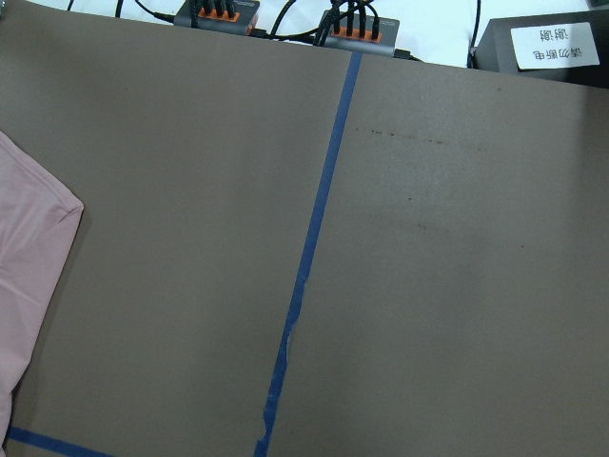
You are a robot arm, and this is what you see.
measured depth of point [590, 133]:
15.3 inches
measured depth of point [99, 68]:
17.5 inches
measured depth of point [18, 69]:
17.9 inches
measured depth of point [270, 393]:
14.1 inches
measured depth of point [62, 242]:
15.9 inches
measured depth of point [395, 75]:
16.4 inches
